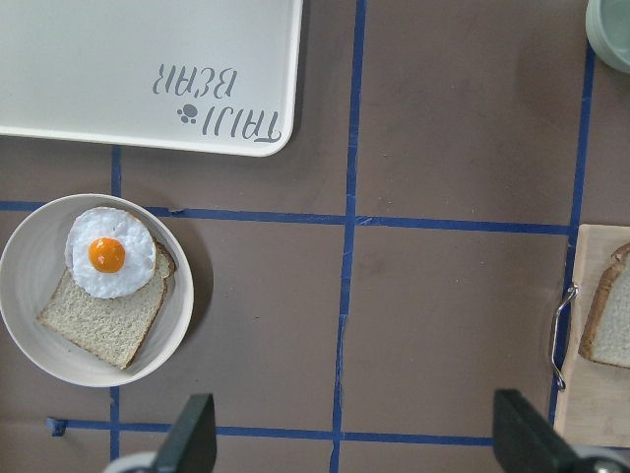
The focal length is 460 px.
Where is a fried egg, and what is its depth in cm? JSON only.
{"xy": [110, 246], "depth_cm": 44.9}
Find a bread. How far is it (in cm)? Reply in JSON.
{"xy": [108, 327], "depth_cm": 46.9}
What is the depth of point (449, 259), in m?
0.48
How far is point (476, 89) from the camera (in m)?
0.47
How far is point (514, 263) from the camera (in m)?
0.48
